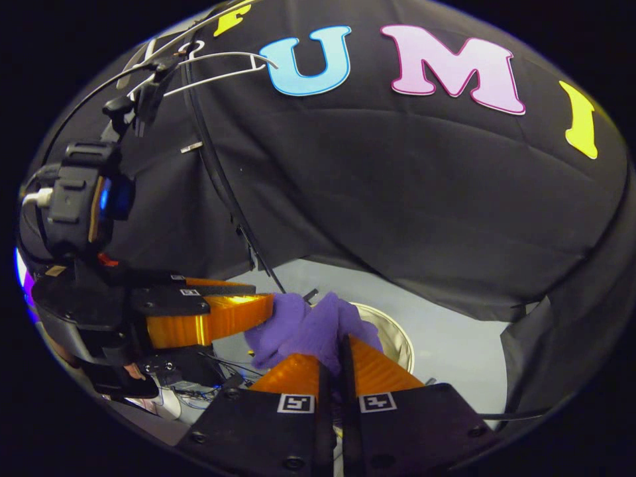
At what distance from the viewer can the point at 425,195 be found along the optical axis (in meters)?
0.472

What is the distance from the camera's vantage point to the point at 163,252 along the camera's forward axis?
731 millimetres

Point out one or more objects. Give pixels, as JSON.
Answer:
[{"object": "white hangers", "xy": [217, 63]}, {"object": "purple cloth", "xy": [310, 328]}]

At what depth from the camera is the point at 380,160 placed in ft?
1.569

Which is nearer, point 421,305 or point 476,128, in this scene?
point 476,128

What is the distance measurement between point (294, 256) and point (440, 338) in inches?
30.64

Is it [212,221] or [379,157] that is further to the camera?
[212,221]

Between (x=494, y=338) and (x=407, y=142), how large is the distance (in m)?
0.851

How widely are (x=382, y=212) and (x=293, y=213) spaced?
0.364 m

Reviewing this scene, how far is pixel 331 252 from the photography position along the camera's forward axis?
0.903 metres

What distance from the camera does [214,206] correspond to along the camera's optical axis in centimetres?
78.5

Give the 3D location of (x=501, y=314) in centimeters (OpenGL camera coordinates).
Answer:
(71.4, -33.5, -53.2)

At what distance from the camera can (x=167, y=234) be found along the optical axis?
707 mm

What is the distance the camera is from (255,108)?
1.737 feet

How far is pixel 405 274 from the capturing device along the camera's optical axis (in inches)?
27.71

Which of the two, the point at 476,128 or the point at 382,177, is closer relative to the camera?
the point at 476,128

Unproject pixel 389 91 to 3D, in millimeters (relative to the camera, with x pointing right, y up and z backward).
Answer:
(151, 372, -337)

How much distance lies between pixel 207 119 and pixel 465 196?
910 millimetres
